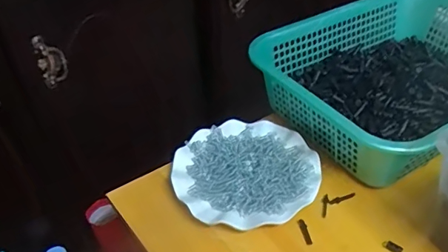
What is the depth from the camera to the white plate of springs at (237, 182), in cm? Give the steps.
Edges: (170, 175), (322, 175)
True size across the line of sight ≈ 19.6 cm
Size in the image = 322 - 170 = 152 px
Focal length ≈ 460 px
Depth = focal length * true size / size in the image = 460 * 19.6 / 152 = 59.3 cm
